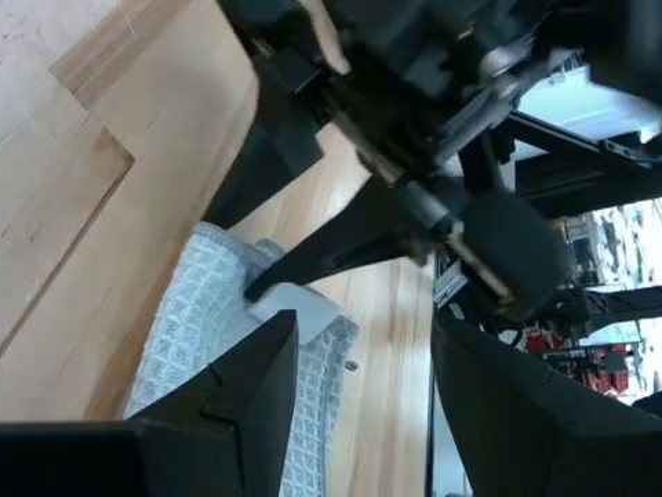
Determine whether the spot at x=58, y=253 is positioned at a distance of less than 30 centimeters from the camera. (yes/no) yes
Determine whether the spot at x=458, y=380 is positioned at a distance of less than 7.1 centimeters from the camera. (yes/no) no
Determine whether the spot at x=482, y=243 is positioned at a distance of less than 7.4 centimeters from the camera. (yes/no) no
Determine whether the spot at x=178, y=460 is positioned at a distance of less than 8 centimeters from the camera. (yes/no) yes
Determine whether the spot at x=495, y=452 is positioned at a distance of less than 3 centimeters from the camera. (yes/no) no
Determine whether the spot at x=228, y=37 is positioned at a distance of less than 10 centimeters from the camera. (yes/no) no
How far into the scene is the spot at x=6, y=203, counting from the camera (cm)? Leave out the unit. 13.6
